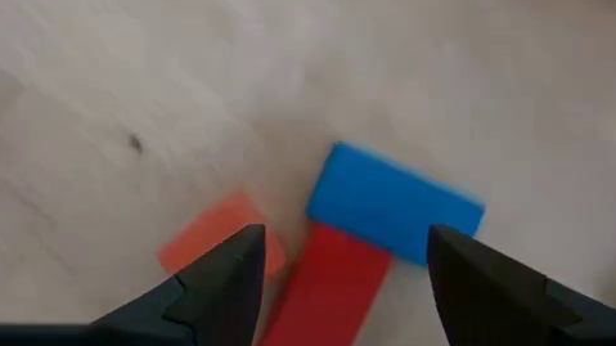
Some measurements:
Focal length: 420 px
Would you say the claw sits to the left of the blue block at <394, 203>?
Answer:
yes
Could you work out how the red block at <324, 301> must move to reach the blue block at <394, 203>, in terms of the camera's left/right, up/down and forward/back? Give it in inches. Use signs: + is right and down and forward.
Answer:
1.0, -1.4, -0.1
